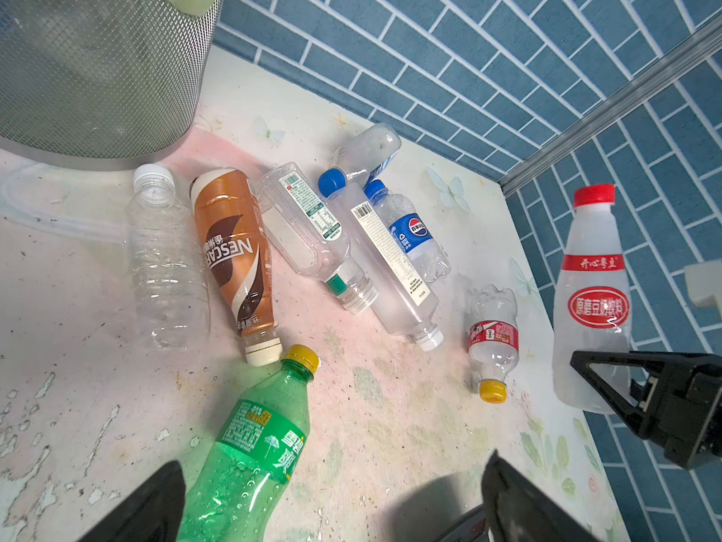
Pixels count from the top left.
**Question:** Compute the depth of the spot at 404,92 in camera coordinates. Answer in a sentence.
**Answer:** From the lens, the spot at 404,92 is about 22.8 in away.

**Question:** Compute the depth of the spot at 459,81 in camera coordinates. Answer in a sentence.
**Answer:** From the lens, the spot at 459,81 is about 23.0 in away.

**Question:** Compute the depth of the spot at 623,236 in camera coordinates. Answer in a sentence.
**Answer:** From the lens, the spot at 623,236 is about 25.6 in away.

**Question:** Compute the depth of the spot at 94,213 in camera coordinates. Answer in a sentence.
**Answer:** From the lens, the spot at 94,213 is about 9.7 in away.

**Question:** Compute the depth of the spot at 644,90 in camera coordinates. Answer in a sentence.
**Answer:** From the lens, the spot at 644,90 is about 25.7 in away.

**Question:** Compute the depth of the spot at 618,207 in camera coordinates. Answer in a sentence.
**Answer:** From the lens, the spot at 618,207 is about 26.2 in away.

